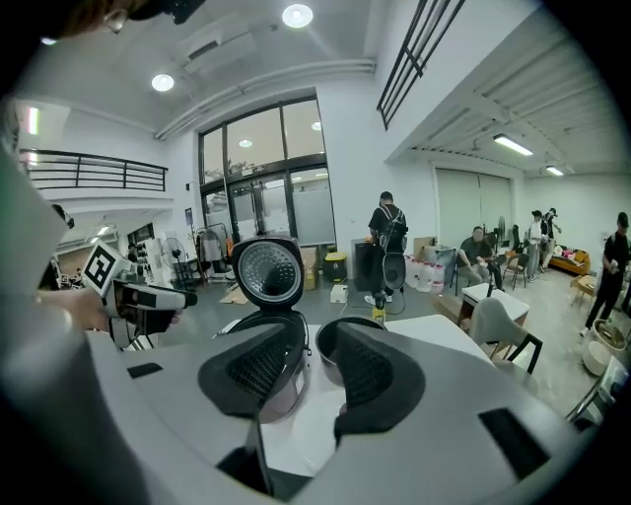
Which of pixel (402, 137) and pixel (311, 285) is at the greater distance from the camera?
pixel (311, 285)

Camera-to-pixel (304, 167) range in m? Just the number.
3.11

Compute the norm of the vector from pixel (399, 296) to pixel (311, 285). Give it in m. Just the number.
1.53

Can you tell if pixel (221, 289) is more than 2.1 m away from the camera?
yes

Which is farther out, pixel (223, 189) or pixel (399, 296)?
pixel (223, 189)

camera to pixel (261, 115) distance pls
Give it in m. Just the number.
2.97

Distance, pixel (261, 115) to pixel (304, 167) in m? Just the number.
1.96

